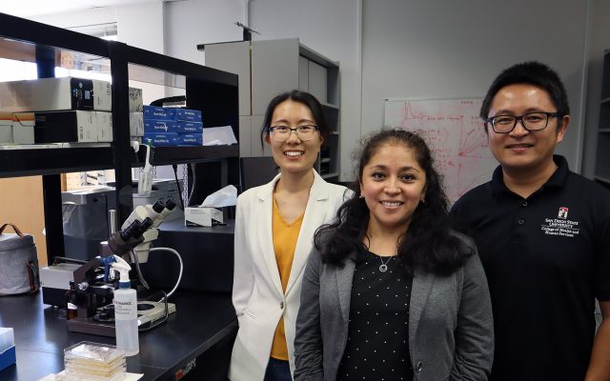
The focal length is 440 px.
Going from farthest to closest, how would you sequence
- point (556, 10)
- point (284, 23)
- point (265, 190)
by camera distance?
point (284, 23), point (556, 10), point (265, 190)

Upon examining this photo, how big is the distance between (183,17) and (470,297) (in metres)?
4.17

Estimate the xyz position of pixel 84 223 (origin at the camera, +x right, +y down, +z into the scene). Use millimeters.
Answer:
(-1034, 154, 2049)

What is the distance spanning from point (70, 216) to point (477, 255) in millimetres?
1811

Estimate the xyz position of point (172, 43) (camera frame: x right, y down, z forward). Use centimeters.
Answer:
(-135, -150, 444)

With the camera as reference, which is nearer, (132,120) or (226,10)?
(132,120)

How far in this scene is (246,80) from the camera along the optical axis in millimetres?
3152

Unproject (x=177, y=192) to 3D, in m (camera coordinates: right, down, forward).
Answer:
(-0.76, 0.01, 2.59)

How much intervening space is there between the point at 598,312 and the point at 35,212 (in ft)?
12.9

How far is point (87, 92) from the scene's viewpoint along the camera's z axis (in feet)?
4.54

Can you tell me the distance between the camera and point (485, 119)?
4.04ft

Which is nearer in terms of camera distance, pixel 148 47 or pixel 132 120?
pixel 132 120

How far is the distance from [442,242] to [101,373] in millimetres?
904

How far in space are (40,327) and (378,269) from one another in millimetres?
1142

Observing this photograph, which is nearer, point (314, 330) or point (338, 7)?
point (314, 330)

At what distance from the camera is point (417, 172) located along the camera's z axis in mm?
1133

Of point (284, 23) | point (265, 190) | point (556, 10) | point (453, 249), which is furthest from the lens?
point (284, 23)

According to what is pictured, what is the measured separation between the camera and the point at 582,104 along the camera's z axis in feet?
11.0

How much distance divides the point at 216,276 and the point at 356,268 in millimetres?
802

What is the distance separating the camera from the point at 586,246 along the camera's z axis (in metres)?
1.11

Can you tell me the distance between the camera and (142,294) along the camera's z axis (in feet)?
5.66

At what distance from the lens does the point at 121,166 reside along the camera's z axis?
147 centimetres

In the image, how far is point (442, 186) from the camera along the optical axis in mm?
1260
